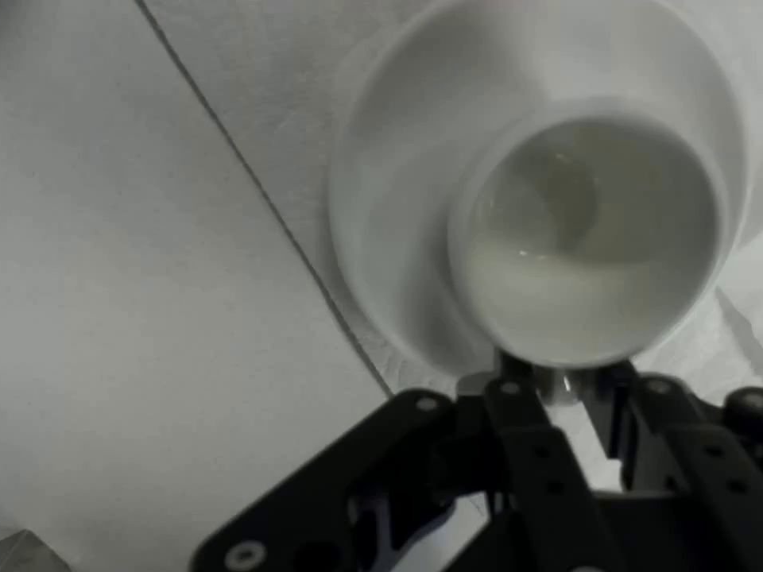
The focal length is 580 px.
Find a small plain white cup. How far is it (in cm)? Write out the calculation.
Pixel: (599, 203)
Endpoints: (566, 367), (619, 99)
Apparent size = sqrt((619 - 566)^2 + (367 - 99)^2) = 273 px
Real size: about 7.2 cm
Depth = focal length * real size / apparent size = 580 * 7.2 / 273 = 15.3 cm
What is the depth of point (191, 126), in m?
0.160
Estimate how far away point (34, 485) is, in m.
0.200
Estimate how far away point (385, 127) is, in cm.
15.7
